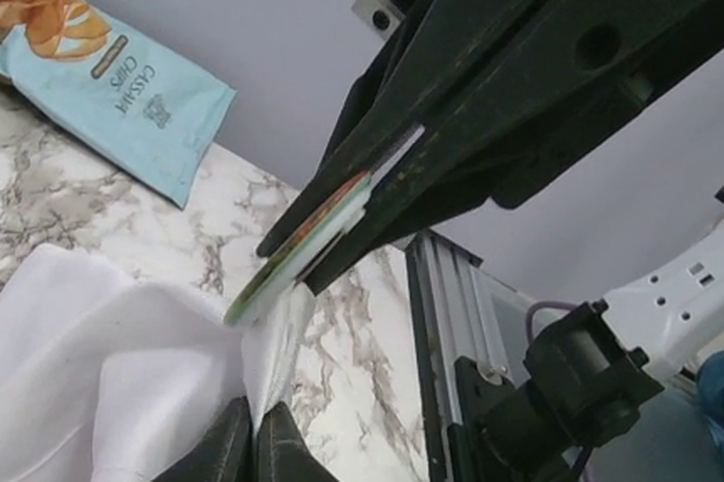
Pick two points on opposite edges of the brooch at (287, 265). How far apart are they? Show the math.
True size ≈ 4.7 cm
Opposite edges: (232, 323), (377, 173)
Size in pixels = sqrt((377 - 232)^2 + (323 - 173)^2) = 209 px
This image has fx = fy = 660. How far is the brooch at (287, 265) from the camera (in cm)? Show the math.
Depth = focal length * true size / size in pixels = 660 * 4.7 / 209 = 14.8 cm
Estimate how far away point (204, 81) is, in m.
0.645
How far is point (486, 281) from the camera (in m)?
0.795
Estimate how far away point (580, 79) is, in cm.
13.6
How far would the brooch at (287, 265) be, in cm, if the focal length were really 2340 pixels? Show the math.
Depth = focal length * true size / size in pixels = 2340 * 4.7 / 209 = 52.6 cm
